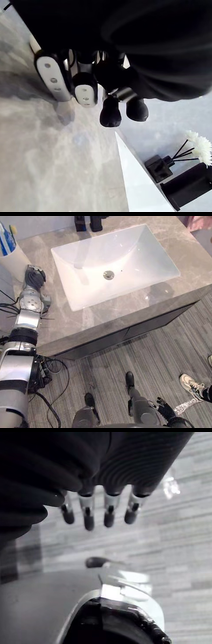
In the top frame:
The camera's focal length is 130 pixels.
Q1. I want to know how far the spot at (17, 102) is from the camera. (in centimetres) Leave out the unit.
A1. 5.1

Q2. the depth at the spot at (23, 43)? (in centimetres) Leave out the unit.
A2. 9.2

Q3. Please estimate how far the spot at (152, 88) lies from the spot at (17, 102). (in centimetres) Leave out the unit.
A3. 6.0

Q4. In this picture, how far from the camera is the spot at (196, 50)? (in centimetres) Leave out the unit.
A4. 4.2

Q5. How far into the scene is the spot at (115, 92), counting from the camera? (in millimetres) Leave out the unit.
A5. 85

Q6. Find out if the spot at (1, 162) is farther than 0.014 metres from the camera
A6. yes

